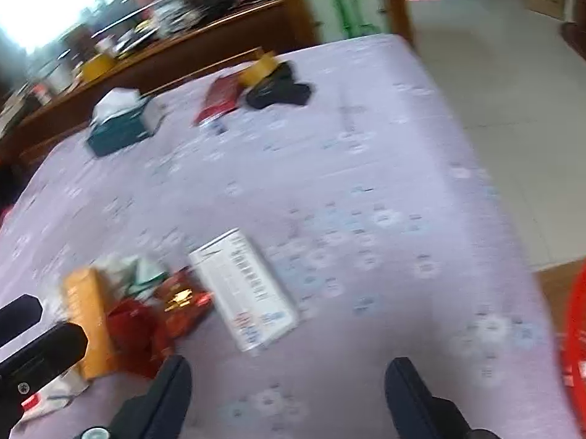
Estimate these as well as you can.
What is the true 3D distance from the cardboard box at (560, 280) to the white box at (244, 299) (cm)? Around 37.8 centimetres.
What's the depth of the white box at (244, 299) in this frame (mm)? Maybe 316 millimetres.
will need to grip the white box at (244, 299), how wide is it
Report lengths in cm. I'd estimate 5.7 centimetres.
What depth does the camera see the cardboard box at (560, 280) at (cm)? 37.9 centimetres.
